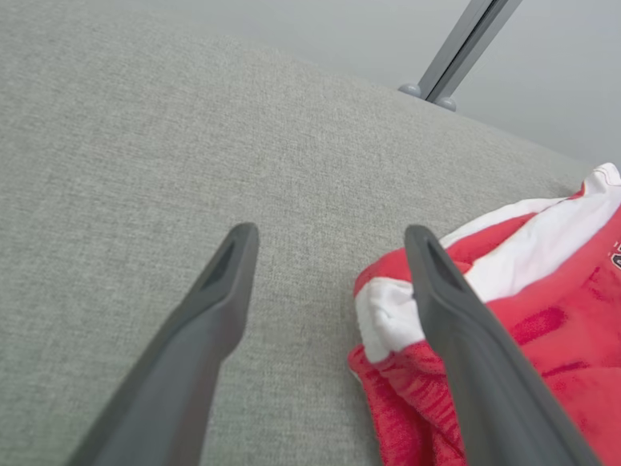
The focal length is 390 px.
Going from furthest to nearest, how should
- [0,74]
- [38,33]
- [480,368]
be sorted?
1. [38,33]
2. [0,74]
3. [480,368]

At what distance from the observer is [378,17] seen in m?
0.531

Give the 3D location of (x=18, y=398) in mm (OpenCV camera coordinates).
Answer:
(-84, 48, 120)

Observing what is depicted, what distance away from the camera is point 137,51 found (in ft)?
0.771

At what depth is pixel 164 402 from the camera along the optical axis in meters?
0.064

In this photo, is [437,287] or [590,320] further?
[590,320]

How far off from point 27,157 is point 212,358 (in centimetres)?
14.3

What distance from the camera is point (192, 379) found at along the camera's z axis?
6.9 cm

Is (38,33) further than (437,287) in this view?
Yes

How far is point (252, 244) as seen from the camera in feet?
0.326

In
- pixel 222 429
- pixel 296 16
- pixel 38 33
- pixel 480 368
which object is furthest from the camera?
pixel 296 16

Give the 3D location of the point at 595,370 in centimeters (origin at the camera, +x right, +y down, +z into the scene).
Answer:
(11.8, 5.8, 15.3)

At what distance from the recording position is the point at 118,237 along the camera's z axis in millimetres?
157

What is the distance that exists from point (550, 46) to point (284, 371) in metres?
0.635

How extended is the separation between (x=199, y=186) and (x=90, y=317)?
0.071 meters

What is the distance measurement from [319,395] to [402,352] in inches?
1.62

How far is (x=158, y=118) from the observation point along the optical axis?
0.664 ft

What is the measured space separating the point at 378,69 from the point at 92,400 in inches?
23.09

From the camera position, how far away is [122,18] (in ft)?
0.841

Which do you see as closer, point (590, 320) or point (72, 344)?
point (72, 344)

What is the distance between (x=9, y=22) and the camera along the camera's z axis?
8.49 inches

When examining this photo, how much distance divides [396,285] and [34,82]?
0.195m

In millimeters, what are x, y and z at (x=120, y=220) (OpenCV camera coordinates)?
(-75, -5, 162)
